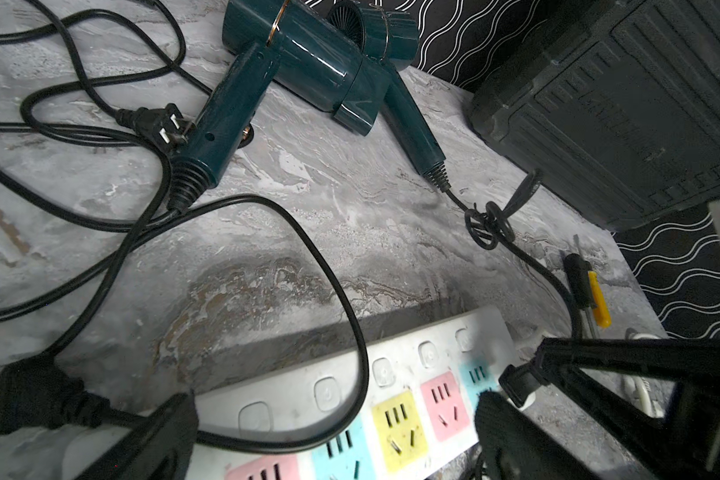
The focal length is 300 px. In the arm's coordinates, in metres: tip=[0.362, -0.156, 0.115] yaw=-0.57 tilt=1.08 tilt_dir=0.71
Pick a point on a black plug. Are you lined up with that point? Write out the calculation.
Black plug: at (41, 397)
Going straight down, the gripper lands at: (268, 418)
Offset right in the image ≈ -0.095 m
Offset up in the image ≈ 0.006 m
Image right, in the arm's axes = (cos(yaw), sin(yaw)) = (cos(-0.57), sin(-0.57)) = (0.842, -0.540)
Image up, in the arm's axes = (-sin(yaw), cos(yaw)) = (0.540, 0.842)
Move = offset right · image right + offset up · image up = -0.095 · (0.842, -0.540) + 0.006 · (0.540, 0.842) = (-0.077, 0.056) m
Goal = tip + move = (0.362, -0.156) + (-0.077, 0.056) = (0.285, -0.100) m
Length of the move = √((-0.077)² + 0.056²) = 0.095 m
Lined up (within 0.02 m)? 0.095 ≥ 0.02, so no
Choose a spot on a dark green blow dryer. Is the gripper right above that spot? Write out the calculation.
Dark green blow dryer: at (336, 59)
Going straight down, the gripper lands at: (268, 418)
Offset right in the image ≈ 0.021 m
Offset up in the image ≈ 0.268 m
Image right, in the arm's axes = (cos(yaw), sin(yaw)) = (cos(-0.57), sin(-0.57)) = (0.842, -0.540)
Image up, in the arm's axes = (-sin(yaw), cos(yaw)) = (0.540, 0.842)
Move = offset right · image right + offset up · image up = 0.021 · (0.842, -0.540) + 0.268 · (0.540, 0.842) = (0.162, 0.214) m
Goal = tip + move = (0.362, -0.156) + (0.162, 0.214) = (0.524, 0.058) m
Length of the move = √(0.162² + 0.214²) = 0.268 m
Lined up (within 0.02 m)? 0.268 ≥ 0.02, so no
